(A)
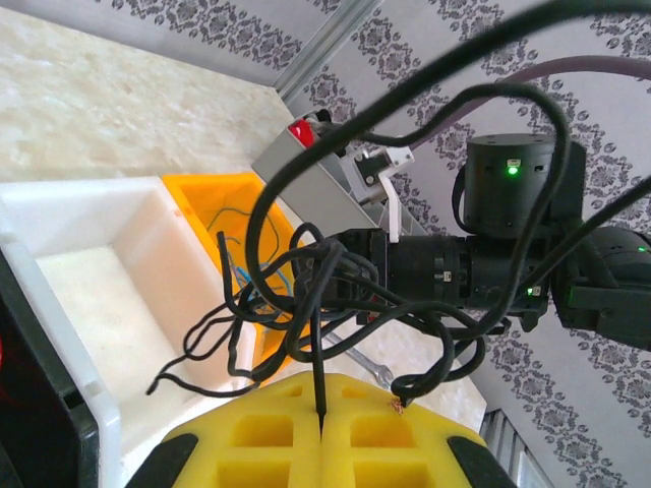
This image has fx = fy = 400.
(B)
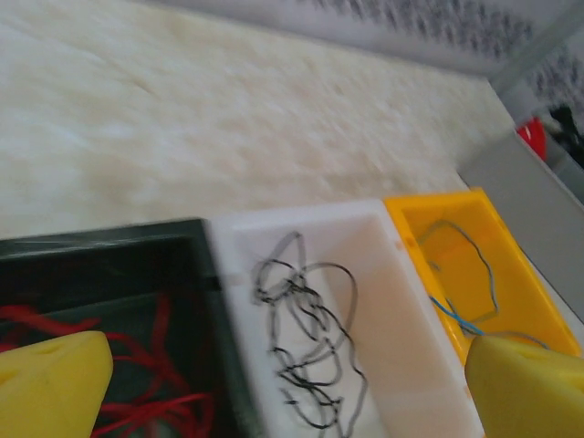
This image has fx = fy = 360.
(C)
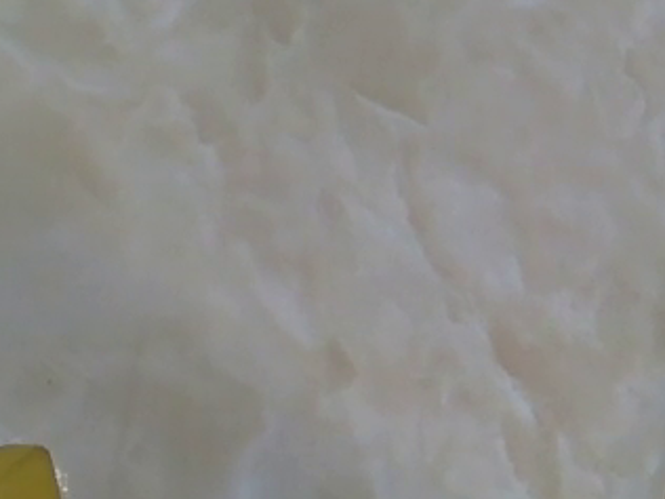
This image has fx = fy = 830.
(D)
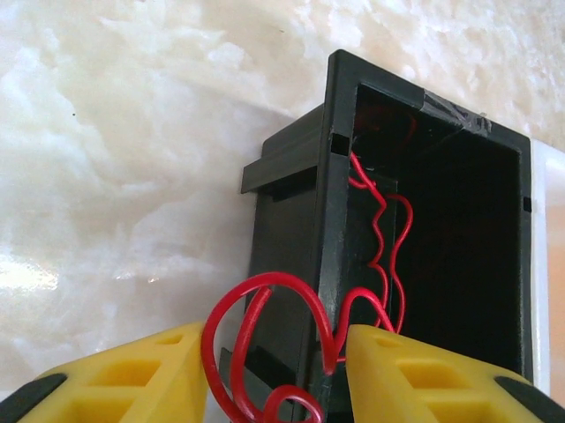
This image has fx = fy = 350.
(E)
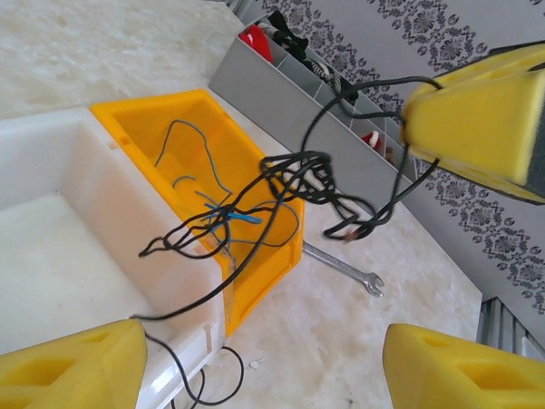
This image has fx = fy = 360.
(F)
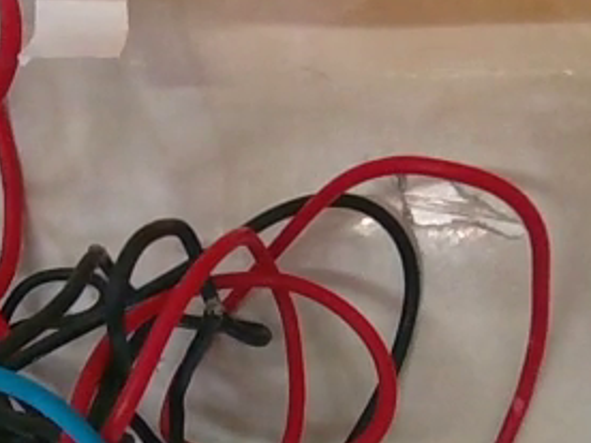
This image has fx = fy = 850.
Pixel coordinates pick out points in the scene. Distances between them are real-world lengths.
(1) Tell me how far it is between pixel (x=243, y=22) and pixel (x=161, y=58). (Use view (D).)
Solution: 5.4cm
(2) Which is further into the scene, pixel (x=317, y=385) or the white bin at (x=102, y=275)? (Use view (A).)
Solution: the white bin at (x=102, y=275)
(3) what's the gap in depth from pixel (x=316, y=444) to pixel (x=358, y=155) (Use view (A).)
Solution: 23.3cm
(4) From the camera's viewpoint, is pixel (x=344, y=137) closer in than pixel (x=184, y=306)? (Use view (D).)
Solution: yes
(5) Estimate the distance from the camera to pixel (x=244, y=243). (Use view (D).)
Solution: 18.0cm
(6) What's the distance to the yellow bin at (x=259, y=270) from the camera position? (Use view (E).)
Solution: 29.0cm
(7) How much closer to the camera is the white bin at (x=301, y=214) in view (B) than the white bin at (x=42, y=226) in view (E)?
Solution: 4.0cm
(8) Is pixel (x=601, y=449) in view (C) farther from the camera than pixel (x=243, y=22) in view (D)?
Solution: yes
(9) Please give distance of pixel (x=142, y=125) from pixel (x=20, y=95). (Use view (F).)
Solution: 2.2cm
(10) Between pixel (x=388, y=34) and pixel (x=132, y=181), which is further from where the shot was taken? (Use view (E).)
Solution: pixel (x=388, y=34)
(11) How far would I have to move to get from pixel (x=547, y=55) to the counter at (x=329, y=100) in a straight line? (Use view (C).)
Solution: 7.5cm
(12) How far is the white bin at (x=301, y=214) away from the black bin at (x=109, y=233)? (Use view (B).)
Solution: 10.0cm
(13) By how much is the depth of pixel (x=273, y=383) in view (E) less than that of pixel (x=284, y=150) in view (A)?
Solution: 25.5cm
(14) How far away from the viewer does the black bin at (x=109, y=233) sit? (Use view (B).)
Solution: 15.5cm
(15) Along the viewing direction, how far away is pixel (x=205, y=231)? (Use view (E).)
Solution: 22.5cm
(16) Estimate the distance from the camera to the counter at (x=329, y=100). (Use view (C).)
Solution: 21.1cm
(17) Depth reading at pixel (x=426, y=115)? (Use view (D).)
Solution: 14.0cm
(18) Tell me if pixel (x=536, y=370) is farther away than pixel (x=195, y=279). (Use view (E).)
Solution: no
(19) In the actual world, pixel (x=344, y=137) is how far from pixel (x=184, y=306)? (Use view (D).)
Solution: 10.7cm
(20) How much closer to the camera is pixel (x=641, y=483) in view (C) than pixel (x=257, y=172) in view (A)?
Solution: 33.1cm
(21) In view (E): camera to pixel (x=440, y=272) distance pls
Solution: 55.9cm
